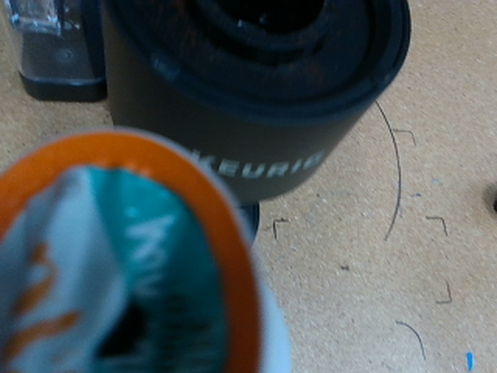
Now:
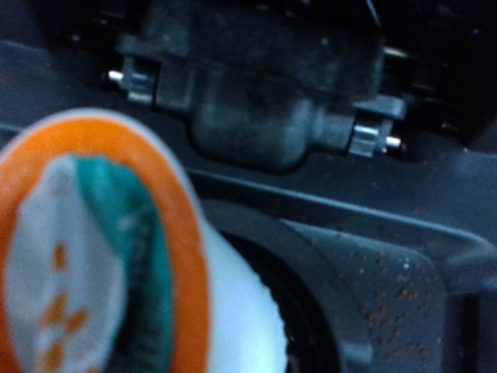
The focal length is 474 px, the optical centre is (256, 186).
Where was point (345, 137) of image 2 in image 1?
out of view
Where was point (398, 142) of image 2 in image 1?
out of view
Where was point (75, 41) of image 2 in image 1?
out of view
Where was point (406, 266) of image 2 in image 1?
out of view
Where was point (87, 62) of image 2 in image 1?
out of view
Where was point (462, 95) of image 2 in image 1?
out of view
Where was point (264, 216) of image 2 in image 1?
out of view
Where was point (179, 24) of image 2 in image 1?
out of view
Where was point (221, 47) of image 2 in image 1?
out of view
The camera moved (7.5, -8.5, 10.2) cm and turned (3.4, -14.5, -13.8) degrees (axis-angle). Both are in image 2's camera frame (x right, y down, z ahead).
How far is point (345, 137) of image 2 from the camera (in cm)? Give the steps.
Match in image 1: out of view, so can't triangulate
Depth by eye ≈ 9.0 cm
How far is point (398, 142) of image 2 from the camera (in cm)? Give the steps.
Match in image 1: out of view, so can't triangulate
Depth by eye ≈ 9.4 cm
